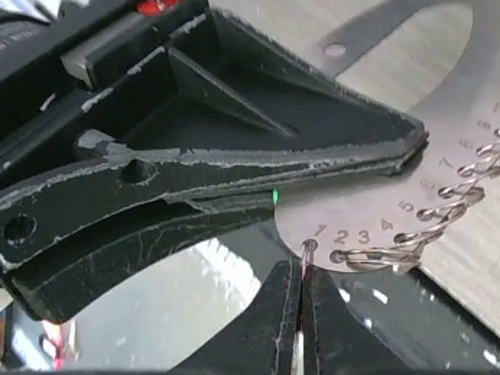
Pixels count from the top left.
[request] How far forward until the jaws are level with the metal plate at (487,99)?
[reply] 5.9 cm
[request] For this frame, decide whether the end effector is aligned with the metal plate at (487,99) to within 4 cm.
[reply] No
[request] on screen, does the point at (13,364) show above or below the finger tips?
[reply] Below
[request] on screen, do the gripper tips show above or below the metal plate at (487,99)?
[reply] Below
